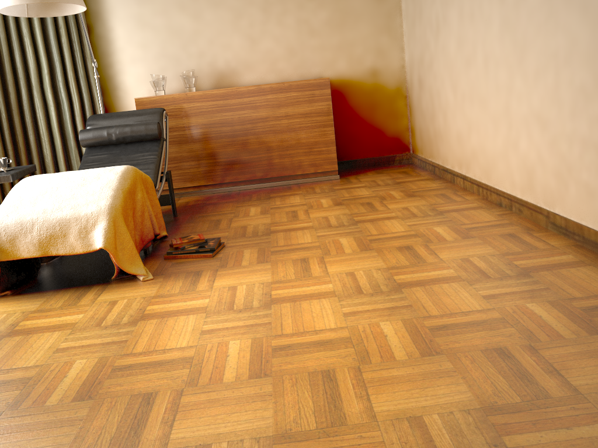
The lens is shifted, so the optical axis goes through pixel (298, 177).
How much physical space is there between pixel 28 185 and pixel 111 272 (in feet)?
2.06

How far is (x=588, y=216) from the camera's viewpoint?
2.26 metres

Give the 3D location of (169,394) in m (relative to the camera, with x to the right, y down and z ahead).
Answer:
(-0.38, 0.63, 1.49)

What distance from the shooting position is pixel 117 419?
4.58 feet

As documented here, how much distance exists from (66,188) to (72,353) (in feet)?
3.50

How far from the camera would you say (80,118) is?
14.6ft

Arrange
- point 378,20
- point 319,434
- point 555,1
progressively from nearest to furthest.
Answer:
point 319,434
point 555,1
point 378,20

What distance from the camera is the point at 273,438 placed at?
1252 millimetres

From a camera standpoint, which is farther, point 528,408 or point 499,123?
point 499,123

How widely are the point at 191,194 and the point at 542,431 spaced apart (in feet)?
12.2

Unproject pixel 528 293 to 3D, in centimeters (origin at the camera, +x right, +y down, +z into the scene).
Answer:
(85, 43, 190)

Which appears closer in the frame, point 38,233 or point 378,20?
point 38,233

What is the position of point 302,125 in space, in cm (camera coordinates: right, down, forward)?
(3, -45, 450)

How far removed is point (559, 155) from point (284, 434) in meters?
1.88

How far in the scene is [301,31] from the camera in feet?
15.7

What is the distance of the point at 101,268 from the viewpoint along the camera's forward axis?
108 inches

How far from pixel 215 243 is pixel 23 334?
3.47 ft

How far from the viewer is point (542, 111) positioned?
8.35 feet

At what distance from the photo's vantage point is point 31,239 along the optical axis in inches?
94.2

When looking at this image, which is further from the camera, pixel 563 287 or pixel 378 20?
pixel 378 20

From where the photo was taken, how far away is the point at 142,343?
182 centimetres

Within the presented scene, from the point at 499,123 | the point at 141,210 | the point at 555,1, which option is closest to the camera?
the point at 555,1

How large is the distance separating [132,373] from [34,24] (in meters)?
3.55
